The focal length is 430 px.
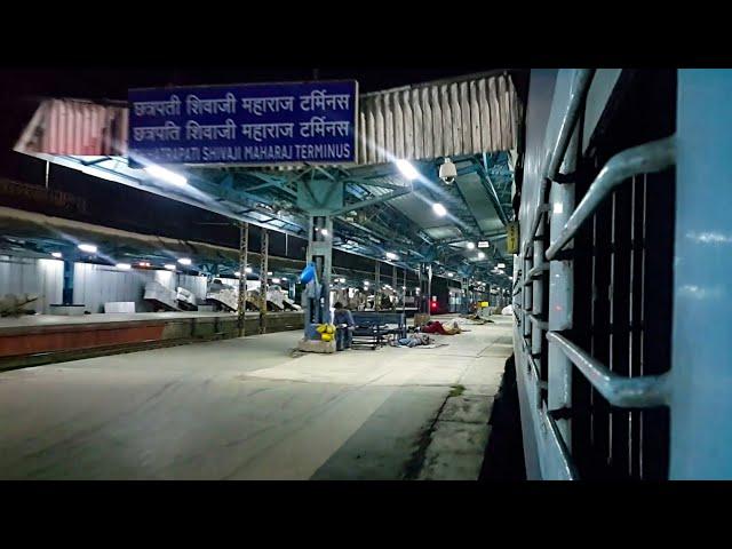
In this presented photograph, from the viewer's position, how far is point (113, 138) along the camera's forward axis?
745 cm

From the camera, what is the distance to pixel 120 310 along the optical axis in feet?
57.1

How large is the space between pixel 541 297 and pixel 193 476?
2679mm

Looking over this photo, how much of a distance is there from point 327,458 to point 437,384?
10.8 ft

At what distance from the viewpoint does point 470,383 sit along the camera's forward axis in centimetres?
664

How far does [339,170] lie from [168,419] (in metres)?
6.87

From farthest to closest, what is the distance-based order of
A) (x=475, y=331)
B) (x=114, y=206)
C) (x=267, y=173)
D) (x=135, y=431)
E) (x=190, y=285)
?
(x=190, y=285) > (x=475, y=331) > (x=114, y=206) > (x=267, y=173) > (x=135, y=431)

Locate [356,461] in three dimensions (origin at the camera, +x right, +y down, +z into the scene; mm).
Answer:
(-78, 1492, 3459)

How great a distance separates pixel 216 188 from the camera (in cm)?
1038

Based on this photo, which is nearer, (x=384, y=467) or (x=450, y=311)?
(x=384, y=467)

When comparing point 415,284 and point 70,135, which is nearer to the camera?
point 70,135

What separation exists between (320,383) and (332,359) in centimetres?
247

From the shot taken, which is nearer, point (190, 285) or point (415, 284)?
point (190, 285)

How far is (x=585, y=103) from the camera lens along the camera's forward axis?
1.17m

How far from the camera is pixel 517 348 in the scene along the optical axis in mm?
6820

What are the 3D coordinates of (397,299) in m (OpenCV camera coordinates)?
(2.43, 1.90, 33.44)

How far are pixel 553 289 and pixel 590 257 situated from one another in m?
0.20

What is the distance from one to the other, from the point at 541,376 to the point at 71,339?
1019cm

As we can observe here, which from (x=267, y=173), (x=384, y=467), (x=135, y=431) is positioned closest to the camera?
(x=384, y=467)

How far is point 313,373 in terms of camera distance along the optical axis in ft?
24.0

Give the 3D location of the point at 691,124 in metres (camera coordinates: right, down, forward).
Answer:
(0.42, -0.20, 0.57)

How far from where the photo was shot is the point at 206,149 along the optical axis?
636 cm

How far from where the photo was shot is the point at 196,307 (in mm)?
19766
